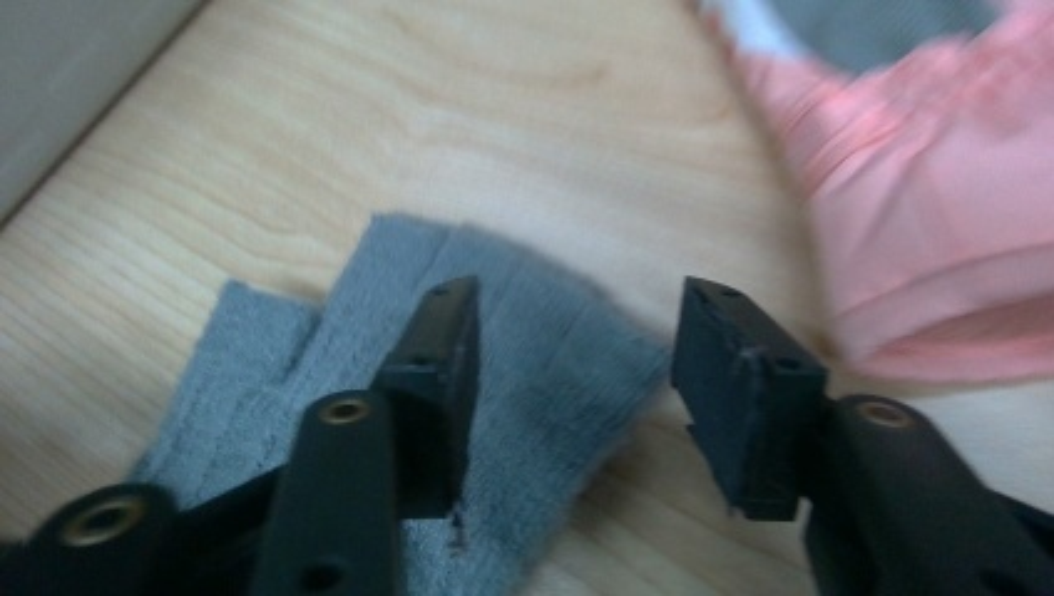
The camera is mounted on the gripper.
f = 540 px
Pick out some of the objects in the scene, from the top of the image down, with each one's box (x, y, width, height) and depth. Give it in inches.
1. pink cloth: [733, 0, 321, 380]; 4.0 in
2. gray cloth: [134, 216, 535, 380]; 5.4 in

